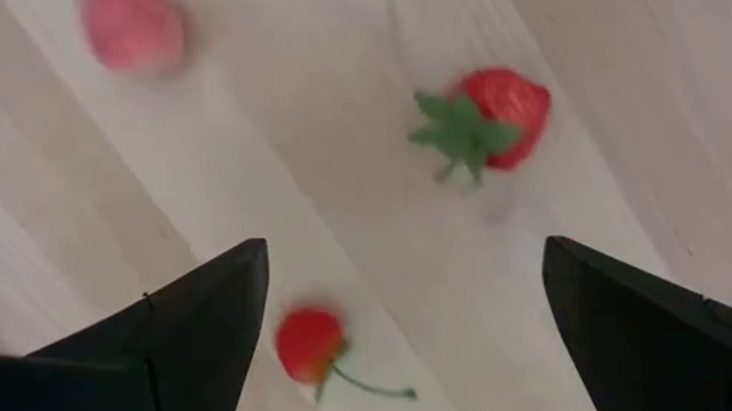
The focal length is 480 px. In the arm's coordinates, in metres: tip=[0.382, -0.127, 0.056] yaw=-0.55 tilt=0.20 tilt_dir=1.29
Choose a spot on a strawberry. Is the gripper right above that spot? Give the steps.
Strawberry: at (493, 114)
Spot straight below the gripper: (397, 198)
Offset right in the image ≈ 0.026 m
Offset up in the image ≈ 0.031 m
Image right, in the arm's axes = (cos(yaw), sin(yaw)) = (cos(-0.55), sin(-0.55)) = (0.853, -0.523)
Image up, in the arm's axes = (-sin(yaw), cos(yaw)) = (0.523, 0.853)
Move = offset right × image right + offset up × image up = 0.026 × (0.853, -0.523) + 0.031 × (0.523, 0.853) = (0.038, 0.013) m
Target = tip + move = (0.382, -0.127) + (0.038, 0.013) = (0.420, -0.114) m
Distance to move = √(0.038² + 0.013²) = 0.040 m
Lined up (within 0.02 m)? 0.040 ≥ 0.02, so no
